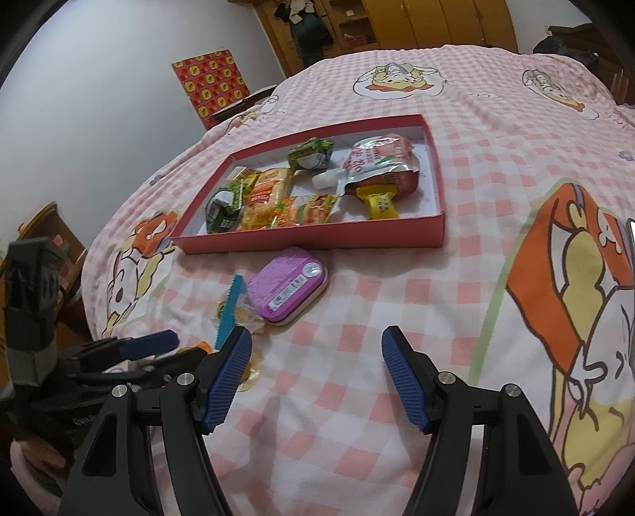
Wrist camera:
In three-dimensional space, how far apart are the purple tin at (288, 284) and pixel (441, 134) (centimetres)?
26.9
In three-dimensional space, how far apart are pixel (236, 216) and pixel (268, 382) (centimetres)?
18.2
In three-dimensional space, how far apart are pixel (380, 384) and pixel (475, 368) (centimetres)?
5.5
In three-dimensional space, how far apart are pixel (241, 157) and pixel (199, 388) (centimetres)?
34.1
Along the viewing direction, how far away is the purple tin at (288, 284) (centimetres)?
17.1
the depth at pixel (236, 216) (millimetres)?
257
